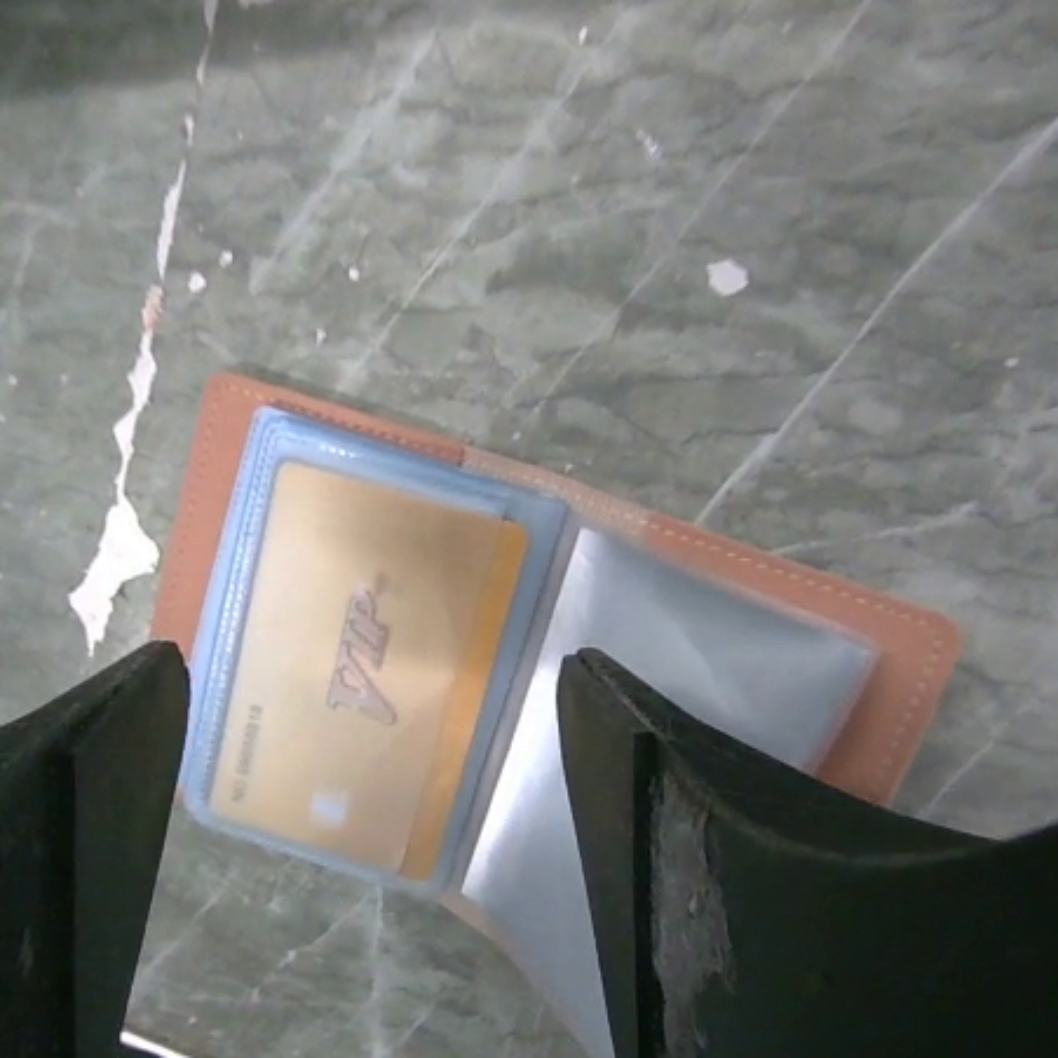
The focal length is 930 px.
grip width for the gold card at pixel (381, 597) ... 6 cm
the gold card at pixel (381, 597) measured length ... 8 cm
